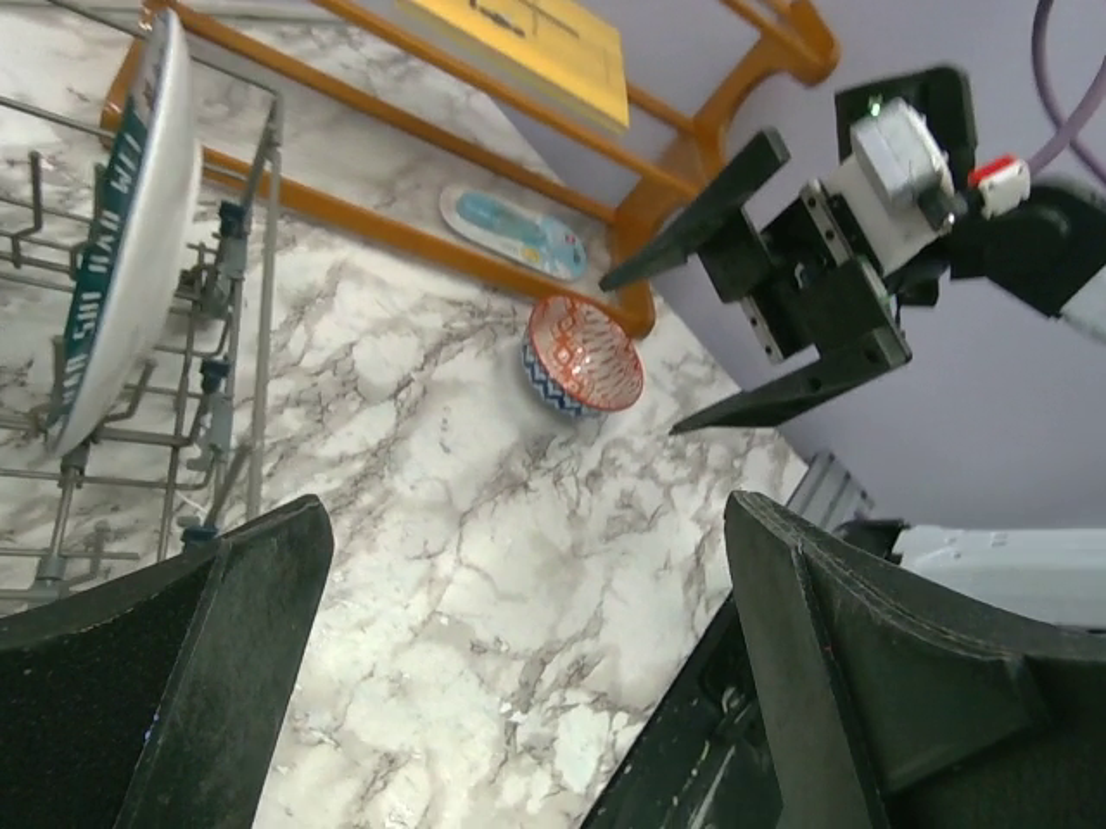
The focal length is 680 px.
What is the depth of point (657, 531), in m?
0.59
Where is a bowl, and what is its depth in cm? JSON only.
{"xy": [581, 363], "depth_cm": 62.1}
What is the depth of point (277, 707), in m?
0.12
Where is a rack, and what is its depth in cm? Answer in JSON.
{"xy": [797, 44], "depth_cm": 54.9}
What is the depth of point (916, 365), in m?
0.72
